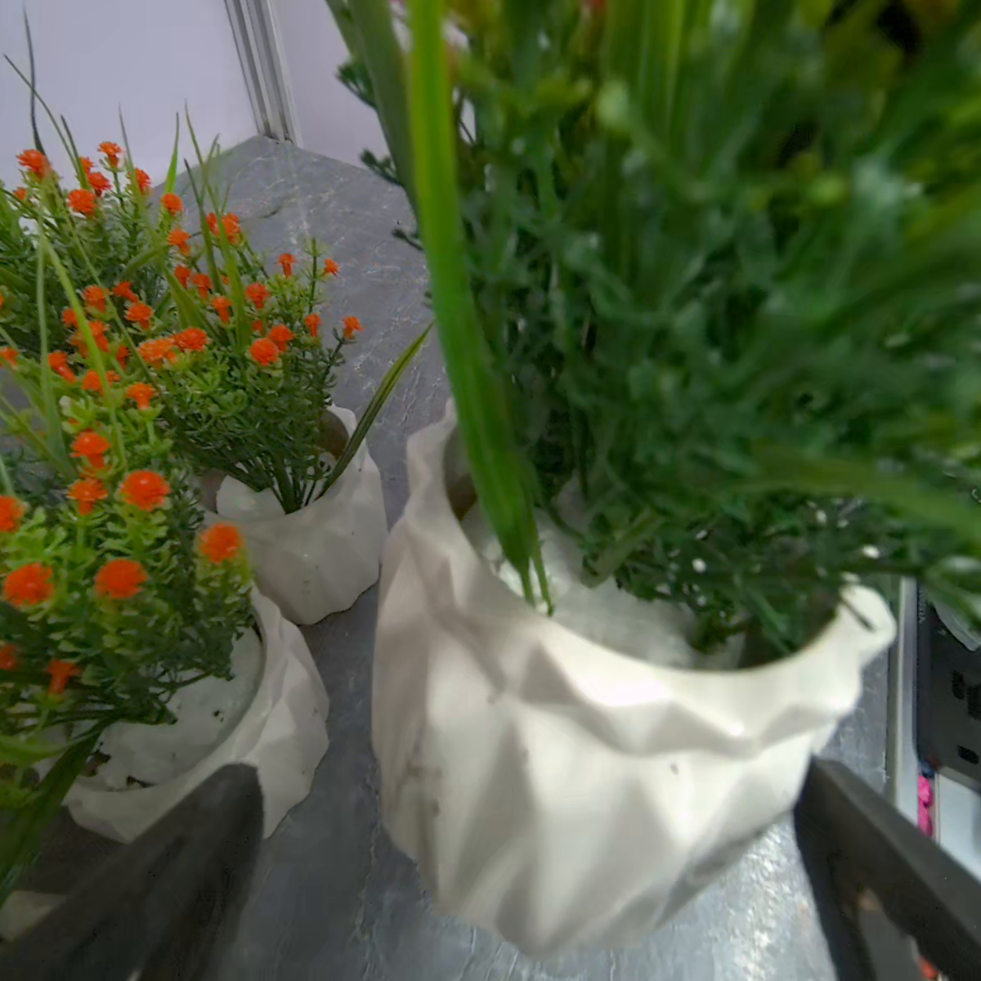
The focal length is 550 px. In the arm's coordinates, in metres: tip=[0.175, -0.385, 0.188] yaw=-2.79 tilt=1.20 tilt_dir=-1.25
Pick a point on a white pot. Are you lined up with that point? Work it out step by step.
White pot: at (268, 733)
Spot straight below the gripper: (490, 916)
Error right in the picture ≈ -0.086 m
Error up in the picture ≈ 0.045 m
Picture right, in the arm's axes = (cos(yaw), sin(yaw)) = (cos(-2.79), sin(-2.79)) = (-0.939, -0.344)
Picture up, in the arm's axes = (-sin(yaw), cos(yaw)) = (0.344, -0.939)
Move = error right × picture right + error up × picture up = -0.086 × (-0.939, -0.344) + 0.045 × (0.344, -0.939) = (0.096, -0.013) m
Target = tip + move = (0.175, -0.385) + (0.096, -0.013) = (0.271, -0.398) m
Length of the move = √(0.096² + (-0.013)²) = 0.097 m
Lined up (within 0.02 m)? 0.097 ≥ 0.02, so no
